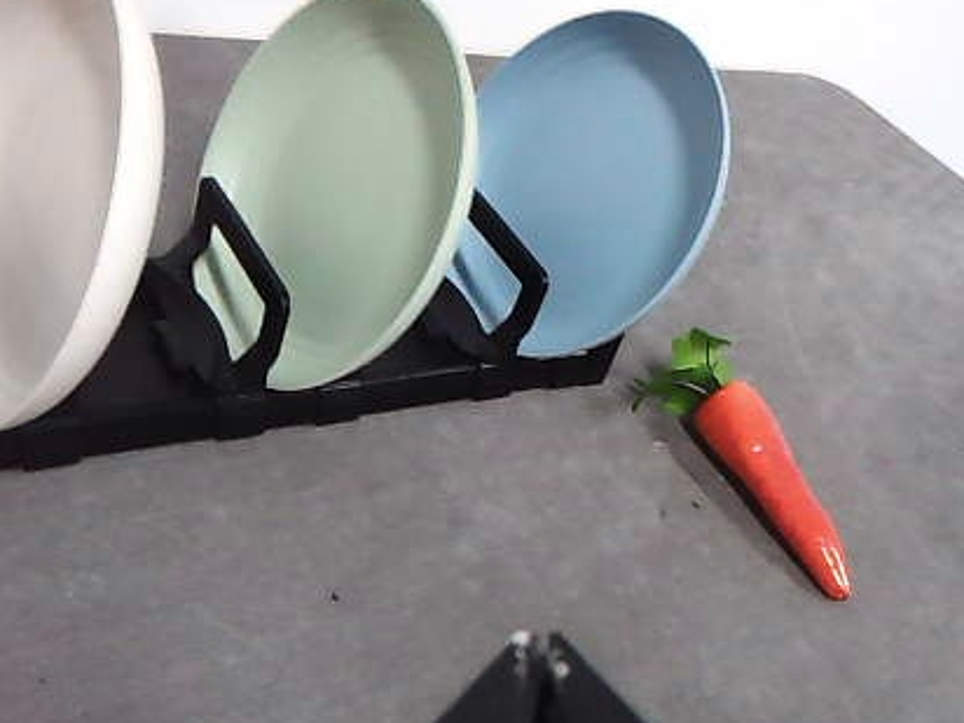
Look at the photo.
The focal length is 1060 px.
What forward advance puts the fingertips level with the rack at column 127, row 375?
Something like 385 mm.
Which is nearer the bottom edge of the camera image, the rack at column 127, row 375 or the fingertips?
The fingertips are nearer the bottom of the camera image than the rack at column 127, row 375.
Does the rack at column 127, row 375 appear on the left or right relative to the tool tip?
Looks like left.
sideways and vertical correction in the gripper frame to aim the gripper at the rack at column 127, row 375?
It's 200 mm left and 73 mm down in the gripper's frame.
